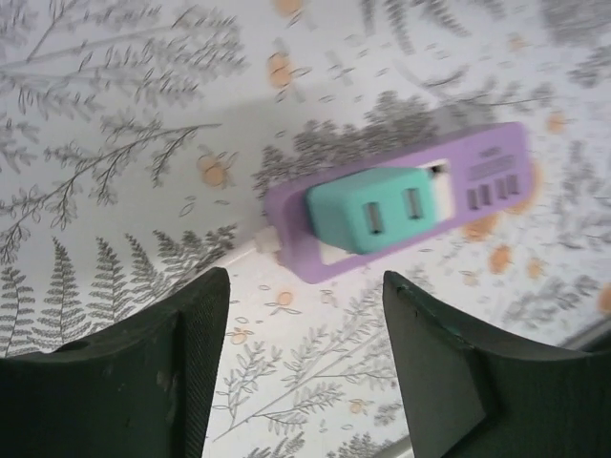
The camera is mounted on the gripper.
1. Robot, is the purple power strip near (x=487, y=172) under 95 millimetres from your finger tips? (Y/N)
N
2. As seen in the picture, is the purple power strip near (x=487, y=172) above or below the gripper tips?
above
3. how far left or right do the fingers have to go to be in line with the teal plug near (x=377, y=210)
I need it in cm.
right 2.7 centimetres
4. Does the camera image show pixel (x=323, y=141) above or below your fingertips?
above
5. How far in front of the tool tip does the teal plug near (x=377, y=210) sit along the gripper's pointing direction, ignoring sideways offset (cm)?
about 1.4 centimetres
